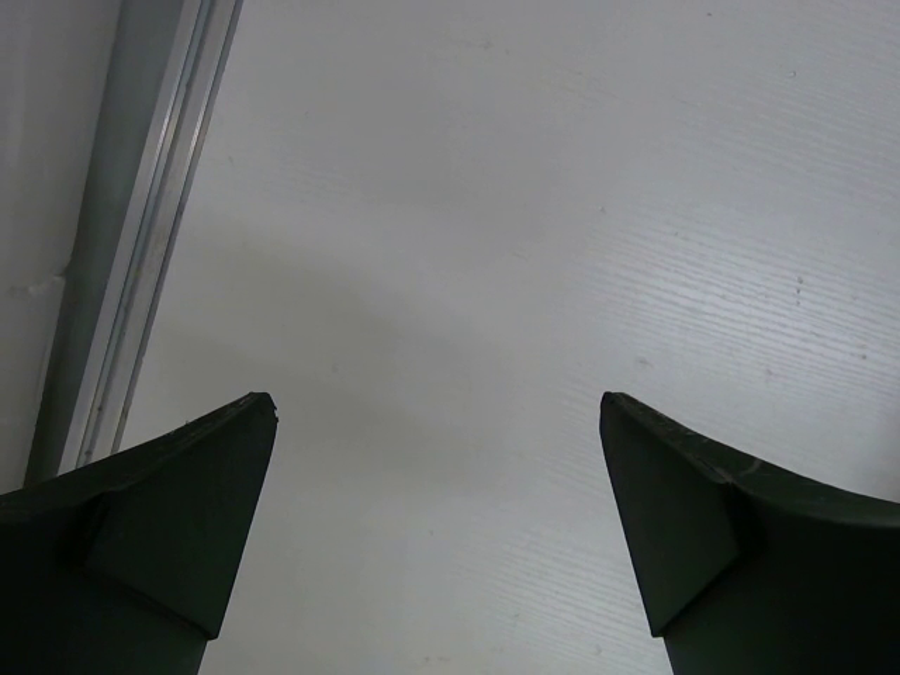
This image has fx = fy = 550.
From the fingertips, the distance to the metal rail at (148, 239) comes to 25.4 centimeters.
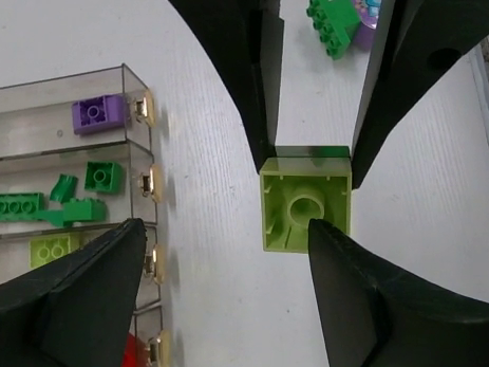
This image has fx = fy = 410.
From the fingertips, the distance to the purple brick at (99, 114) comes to 34.7 centimeters.
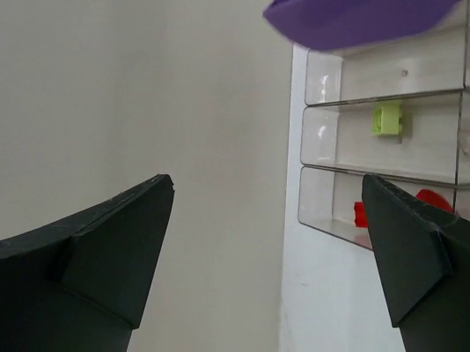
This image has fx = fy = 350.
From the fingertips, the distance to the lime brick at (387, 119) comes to 26.9 centimeters.
